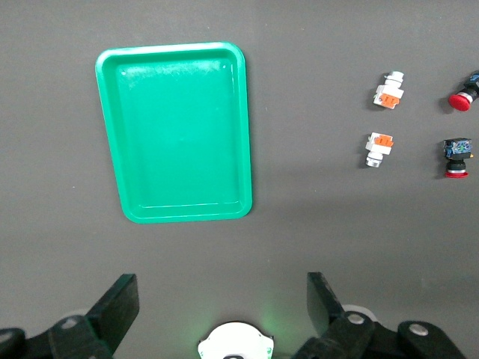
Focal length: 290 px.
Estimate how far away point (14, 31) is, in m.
0.515
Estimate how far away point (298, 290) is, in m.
0.682
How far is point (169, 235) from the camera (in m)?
0.638
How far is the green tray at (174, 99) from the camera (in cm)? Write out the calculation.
True span ≈ 33.1 cm
Edge pixels: (169, 45), (179, 221)
Apparent span = sqrt((179 - 169)^2 + (221 - 45)^2) = 176 px
Distance = focal length * true span / apparent span = 290 * 33.1 / 176 = 54.5 cm
